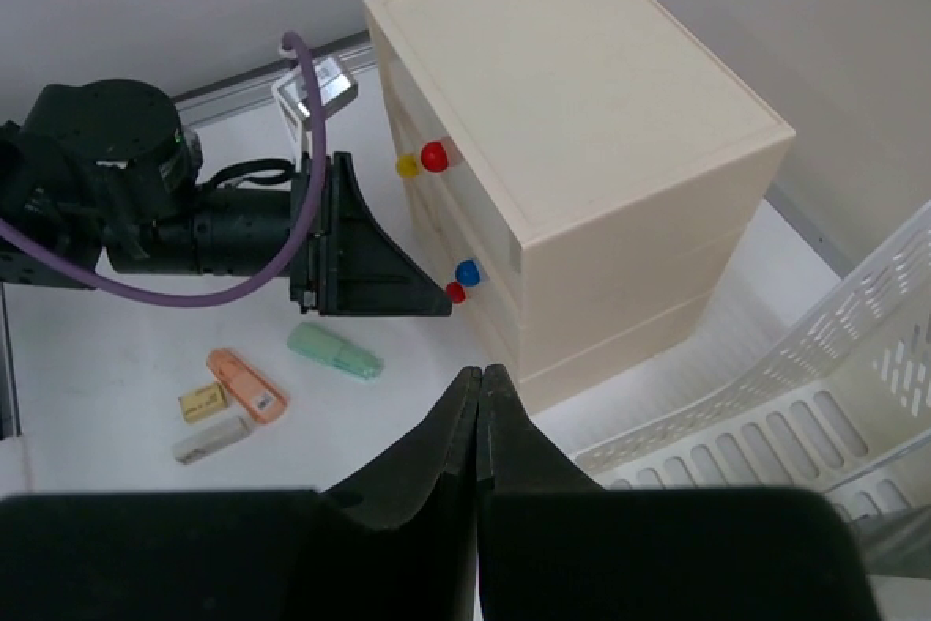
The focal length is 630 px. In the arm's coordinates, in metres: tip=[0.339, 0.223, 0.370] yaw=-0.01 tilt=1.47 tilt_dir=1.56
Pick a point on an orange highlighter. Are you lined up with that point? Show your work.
Orange highlighter: at (257, 396)
Spot straight below the gripper: (488, 601)
Error right in the picture ≈ -0.189 m
Error up in the picture ≈ 0.150 m
Picture right, in the arm's axes = (cos(yaw), sin(yaw)) = (cos(-0.01), sin(-0.01)) = (1.000, -0.010)
Picture up, in the arm's axes = (-sin(yaw), cos(yaw)) = (0.010, 1.000)
Move = error right × picture right + error up × picture up = -0.189 × (1.000, -0.010) + 0.150 × (0.010, 1.000) = (-0.188, 0.152) m
New position = tip + move = (0.339, 0.223) + (-0.188, 0.152) = (0.151, 0.375) m
Length of the move = √((-0.188)² + 0.152²) = 0.242 m
Lined up (within 0.02 m)? 0.242 ≥ 0.02, so no
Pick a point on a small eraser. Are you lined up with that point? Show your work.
Small eraser: at (232, 429)
Spot straight below the gripper: (488, 601)
Error right in the picture ≈ -0.203 m
Error up in the picture ≈ 0.122 m
Picture right, in the arm's axes = (cos(yaw), sin(yaw)) = (cos(-0.01), sin(-0.01)) = (1.000, -0.010)
Picture up, in the arm's axes = (-sin(yaw), cos(yaw)) = (0.010, 1.000)
Move = error right × picture right + error up × picture up = -0.203 × (1.000, -0.010) + 0.122 × (0.010, 1.000) = (-0.202, 0.124) m
New position = tip + move = (0.339, 0.223) + (-0.202, 0.124) = (0.137, 0.347) m
Length of the move = √((-0.202)² + 0.124²) = 0.237 m
Lined up (within 0.02 m)? 0.237 ≥ 0.02, so no
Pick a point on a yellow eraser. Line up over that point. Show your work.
Yellow eraser: at (205, 401)
Spot straight below the gripper: (488, 601)
Error right in the picture ≈ -0.231 m
Error up in the picture ≈ 0.148 m
Picture right, in the arm's axes = (cos(yaw), sin(yaw)) = (cos(-0.01), sin(-0.01)) = (1.000, -0.010)
Picture up, in the arm's axes = (-sin(yaw), cos(yaw)) = (0.010, 1.000)
Move = error right × picture right + error up × picture up = -0.231 × (1.000, -0.010) + 0.148 × (0.010, 1.000) = (-0.230, 0.150) m
New position = tip + move = (0.339, 0.223) + (-0.230, 0.150) = (0.109, 0.373) m
Length of the move = √((-0.230)² + 0.150²) = 0.275 m
Lined up before moving (within 0.02 m)? 0.275 ≥ 0.02, so no
